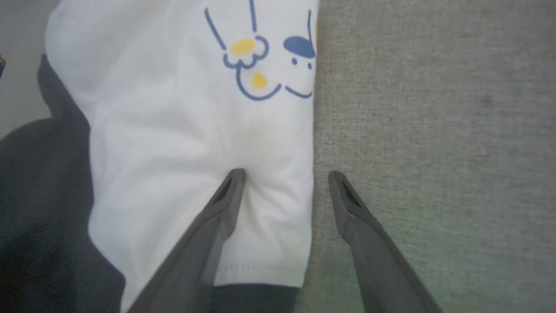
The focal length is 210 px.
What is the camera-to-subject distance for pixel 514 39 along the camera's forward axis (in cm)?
8.2

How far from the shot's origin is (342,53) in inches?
4.20

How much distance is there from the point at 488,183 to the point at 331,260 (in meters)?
0.068

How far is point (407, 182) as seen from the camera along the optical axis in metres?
0.088

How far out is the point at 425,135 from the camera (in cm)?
8.8

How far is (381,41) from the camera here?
0.101m

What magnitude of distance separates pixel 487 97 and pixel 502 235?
53 mm

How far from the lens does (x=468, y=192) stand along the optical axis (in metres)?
0.080

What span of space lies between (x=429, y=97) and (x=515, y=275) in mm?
73

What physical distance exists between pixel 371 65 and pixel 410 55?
16mm

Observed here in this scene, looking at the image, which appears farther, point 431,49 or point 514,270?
point 431,49

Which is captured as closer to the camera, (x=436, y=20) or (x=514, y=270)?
(x=514, y=270)

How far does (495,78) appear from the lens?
82mm

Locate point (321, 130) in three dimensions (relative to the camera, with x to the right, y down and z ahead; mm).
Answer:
(21, -13, 104)

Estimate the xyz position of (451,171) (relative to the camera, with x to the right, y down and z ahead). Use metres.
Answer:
(0.068, 0.006, 0.083)

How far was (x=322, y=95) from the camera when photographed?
107mm

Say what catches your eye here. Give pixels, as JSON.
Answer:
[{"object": "white cloth", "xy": [183, 131]}]
